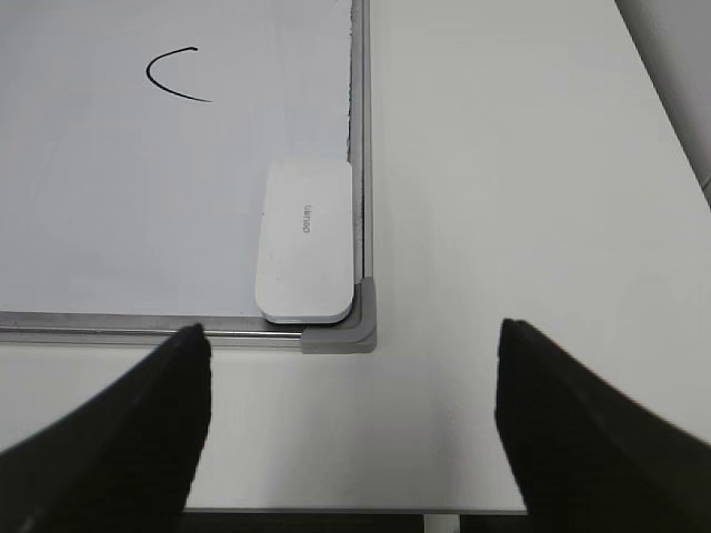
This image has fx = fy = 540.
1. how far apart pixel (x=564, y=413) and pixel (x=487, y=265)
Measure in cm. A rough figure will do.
Close to 30 cm.
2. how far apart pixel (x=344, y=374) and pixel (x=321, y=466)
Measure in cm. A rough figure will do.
Close to 6 cm.
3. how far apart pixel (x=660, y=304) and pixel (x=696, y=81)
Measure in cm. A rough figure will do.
Close to 22 cm.
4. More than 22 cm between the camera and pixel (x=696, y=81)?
Yes
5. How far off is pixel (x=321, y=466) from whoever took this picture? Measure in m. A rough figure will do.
Close to 0.31 m.
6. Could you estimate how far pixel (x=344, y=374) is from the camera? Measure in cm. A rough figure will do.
Close to 34 cm.
